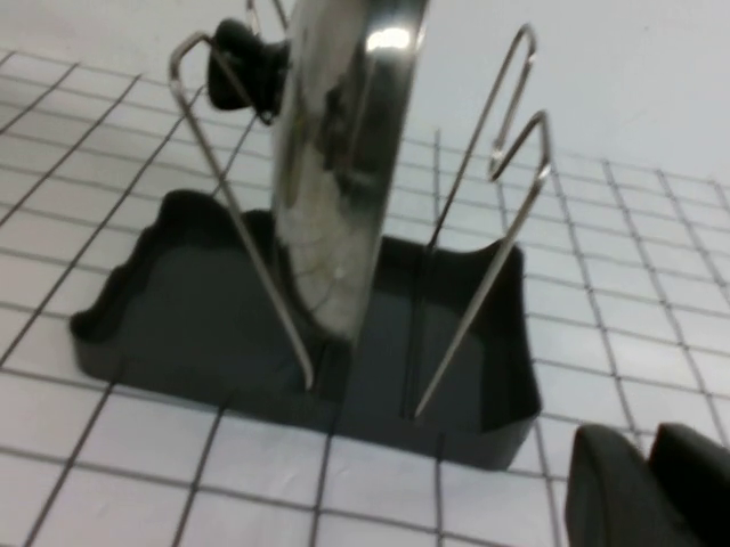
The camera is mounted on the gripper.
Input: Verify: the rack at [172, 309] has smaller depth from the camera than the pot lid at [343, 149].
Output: No.
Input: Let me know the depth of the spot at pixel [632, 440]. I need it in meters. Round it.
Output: 0.34 meters.
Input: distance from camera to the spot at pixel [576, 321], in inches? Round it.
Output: 16 inches.
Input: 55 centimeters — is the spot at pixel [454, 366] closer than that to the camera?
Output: Yes.
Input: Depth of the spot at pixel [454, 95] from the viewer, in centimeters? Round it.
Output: 55 centimeters.
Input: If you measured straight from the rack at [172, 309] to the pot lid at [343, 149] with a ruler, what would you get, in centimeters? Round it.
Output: 18 centimeters.
